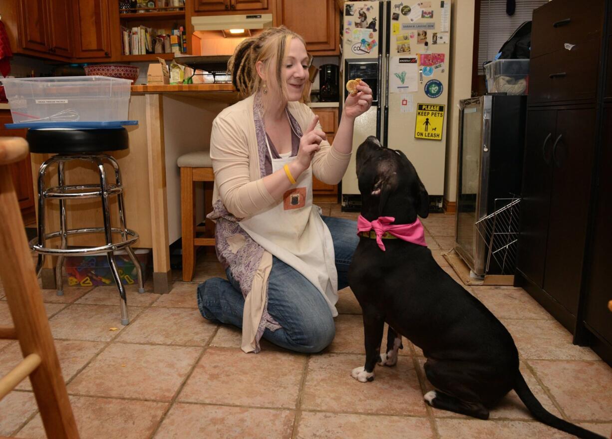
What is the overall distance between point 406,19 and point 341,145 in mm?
2813

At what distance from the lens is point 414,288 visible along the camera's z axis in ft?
4.49

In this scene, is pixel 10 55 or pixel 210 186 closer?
pixel 210 186

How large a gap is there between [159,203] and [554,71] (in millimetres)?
1729

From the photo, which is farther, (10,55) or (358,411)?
(10,55)

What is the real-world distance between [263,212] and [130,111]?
2.89ft

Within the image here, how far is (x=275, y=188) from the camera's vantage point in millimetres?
1649

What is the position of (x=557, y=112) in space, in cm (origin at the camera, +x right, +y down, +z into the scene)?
(98, -41, 199)

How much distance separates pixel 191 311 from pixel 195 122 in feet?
3.71

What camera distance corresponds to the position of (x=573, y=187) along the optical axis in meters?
1.85

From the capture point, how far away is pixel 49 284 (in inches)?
94.7

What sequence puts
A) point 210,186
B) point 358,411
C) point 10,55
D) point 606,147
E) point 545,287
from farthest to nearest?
point 10,55, point 210,186, point 545,287, point 606,147, point 358,411

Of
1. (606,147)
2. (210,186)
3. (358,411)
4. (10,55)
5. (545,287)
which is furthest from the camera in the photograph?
(10,55)

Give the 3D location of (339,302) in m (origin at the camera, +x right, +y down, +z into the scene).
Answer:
(0.15, 0.36, 2.23)

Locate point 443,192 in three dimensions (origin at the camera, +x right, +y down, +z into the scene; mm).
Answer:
(1178, -233, 4398)

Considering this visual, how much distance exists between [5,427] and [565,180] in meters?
1.96

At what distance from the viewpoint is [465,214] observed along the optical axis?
2787mm

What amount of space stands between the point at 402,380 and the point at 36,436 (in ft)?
3.27

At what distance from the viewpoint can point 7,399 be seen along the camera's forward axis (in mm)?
1446

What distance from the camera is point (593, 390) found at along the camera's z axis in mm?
1491

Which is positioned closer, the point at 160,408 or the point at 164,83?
the point at 160,408

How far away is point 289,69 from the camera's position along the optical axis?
175 cm

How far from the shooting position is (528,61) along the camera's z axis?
2463 mm
